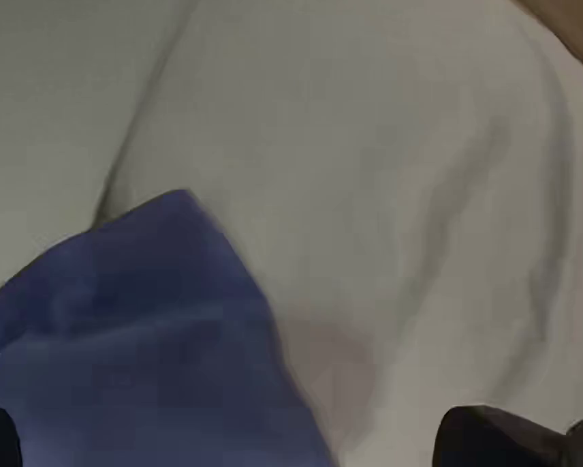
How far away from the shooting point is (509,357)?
15.8 centimetres

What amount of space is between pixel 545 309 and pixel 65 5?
487mm

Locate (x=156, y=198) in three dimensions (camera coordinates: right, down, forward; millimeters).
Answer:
(-69, -18, 188)

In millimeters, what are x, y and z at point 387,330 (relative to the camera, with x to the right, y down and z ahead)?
(43, 42, 163)

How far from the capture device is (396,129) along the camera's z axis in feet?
0.735

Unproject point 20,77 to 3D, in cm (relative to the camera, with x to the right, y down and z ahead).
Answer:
(-22.4, -13.5, 25.3)

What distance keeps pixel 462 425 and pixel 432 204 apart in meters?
0.127

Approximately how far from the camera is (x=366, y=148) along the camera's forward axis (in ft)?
0.705

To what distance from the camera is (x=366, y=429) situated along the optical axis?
142mm

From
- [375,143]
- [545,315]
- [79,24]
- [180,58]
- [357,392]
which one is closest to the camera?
[357,392]

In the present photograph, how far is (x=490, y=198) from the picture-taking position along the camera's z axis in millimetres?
202

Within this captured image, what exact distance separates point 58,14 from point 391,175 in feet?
1.204

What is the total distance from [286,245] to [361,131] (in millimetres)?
88

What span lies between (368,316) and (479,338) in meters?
0.054

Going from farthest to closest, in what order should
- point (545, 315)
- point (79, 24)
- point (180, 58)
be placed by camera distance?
1. point (79, 24)
2. point (180, 58)
3. point (545, 315)

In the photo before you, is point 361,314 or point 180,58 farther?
point 180,58

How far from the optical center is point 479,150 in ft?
0.724

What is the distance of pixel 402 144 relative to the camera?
218mm

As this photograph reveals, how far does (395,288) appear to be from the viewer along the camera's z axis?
0.173 m

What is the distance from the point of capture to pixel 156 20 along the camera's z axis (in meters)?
0.288

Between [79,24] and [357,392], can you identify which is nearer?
[357,392]

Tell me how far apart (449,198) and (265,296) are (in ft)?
0.367
